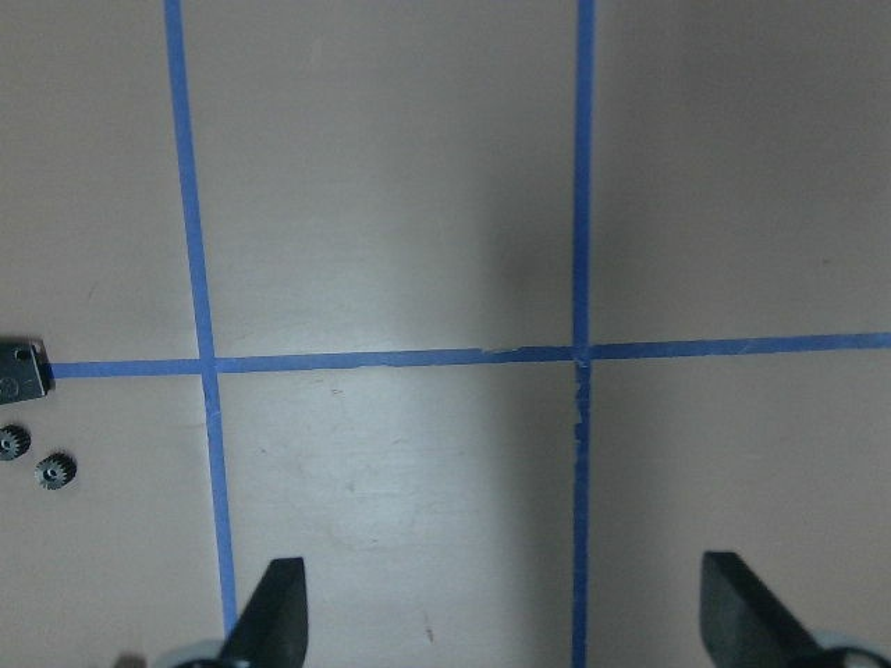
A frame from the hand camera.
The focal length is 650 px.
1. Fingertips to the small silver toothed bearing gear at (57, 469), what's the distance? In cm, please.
Approximately 37.5 cm.
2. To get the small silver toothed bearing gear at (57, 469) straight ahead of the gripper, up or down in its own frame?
Down.
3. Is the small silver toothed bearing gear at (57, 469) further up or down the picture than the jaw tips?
Up.
